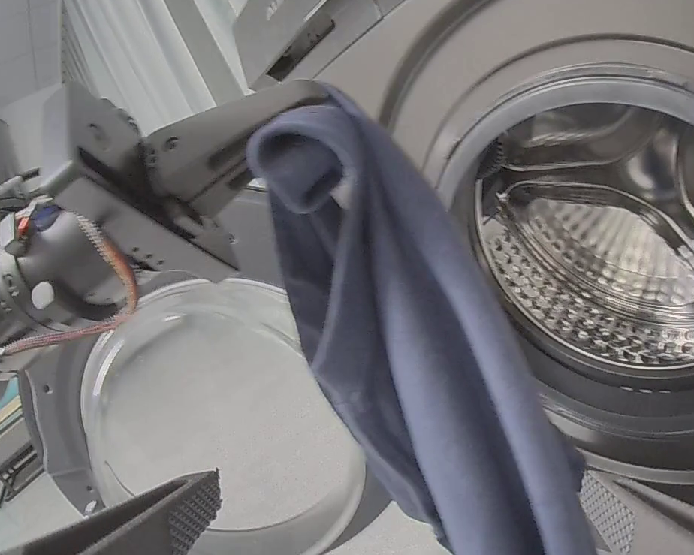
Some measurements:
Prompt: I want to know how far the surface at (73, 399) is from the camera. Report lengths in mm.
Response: Depth: 344 millimeters.

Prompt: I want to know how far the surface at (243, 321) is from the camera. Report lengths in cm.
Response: Somewhere near 36.0 centimeters.

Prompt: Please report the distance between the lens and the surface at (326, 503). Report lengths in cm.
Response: About 41.3 centimeters.

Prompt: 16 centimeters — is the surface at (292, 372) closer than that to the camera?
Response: No

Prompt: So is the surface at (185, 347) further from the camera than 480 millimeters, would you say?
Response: No

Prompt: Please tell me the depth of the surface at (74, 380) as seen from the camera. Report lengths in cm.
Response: Roughly 34.2 centimeters from the viewpoint.

